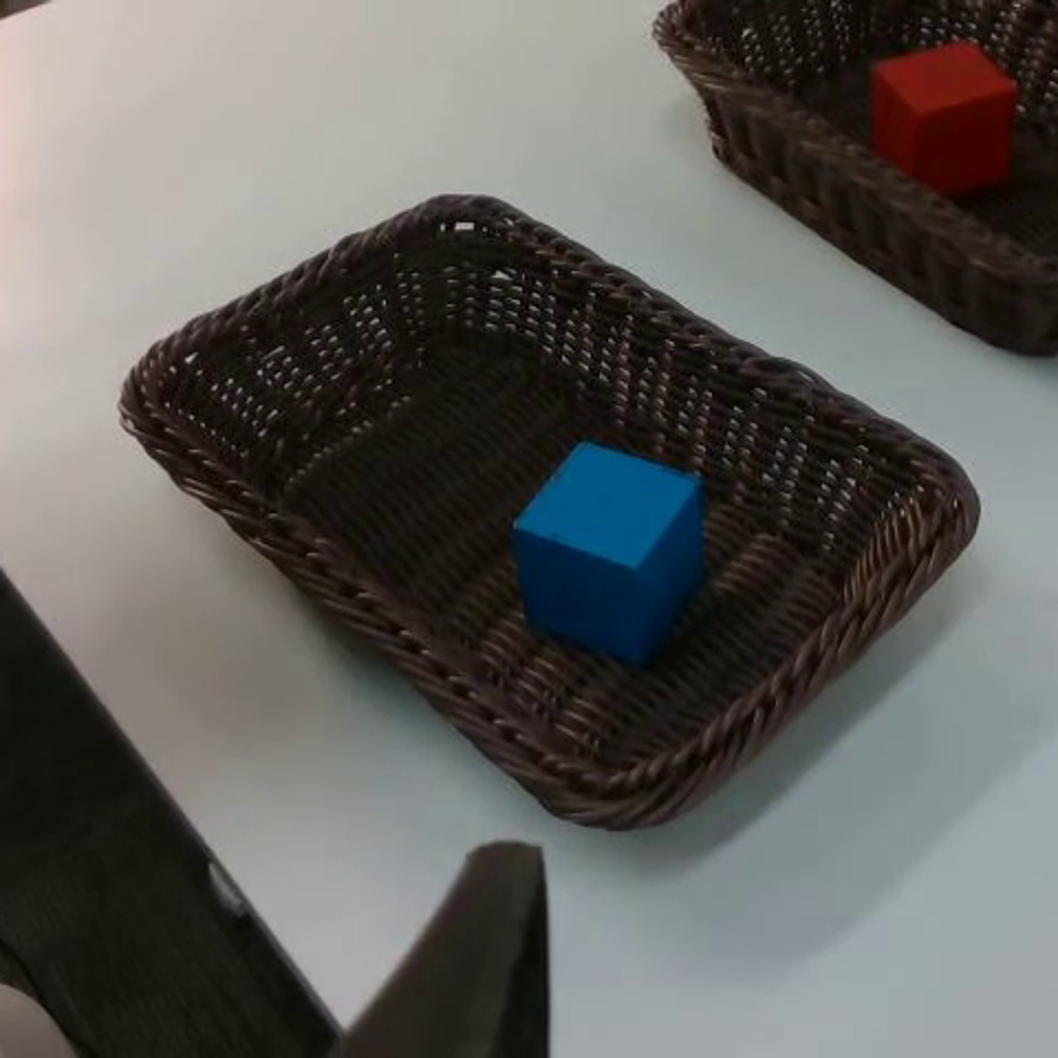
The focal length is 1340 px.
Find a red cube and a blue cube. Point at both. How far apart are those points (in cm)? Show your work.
Red cube: at (942, 115), depth ≈ 61.2 cm
Blue cube: at (607, 549), depth ≈ 44.3 cm
Offset in the image plane ≈ 25.0 cm
Depth offset = 61.2 - 44.3 = 16.9 cm
Total distance = sqrt(offset in the image plane^2 + depth offset^2) = sqrt(25.0^2 + 16.9^2) = 30.2 cm
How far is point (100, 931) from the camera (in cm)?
124.4
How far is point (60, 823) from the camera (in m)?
1.325
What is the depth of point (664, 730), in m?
0.457
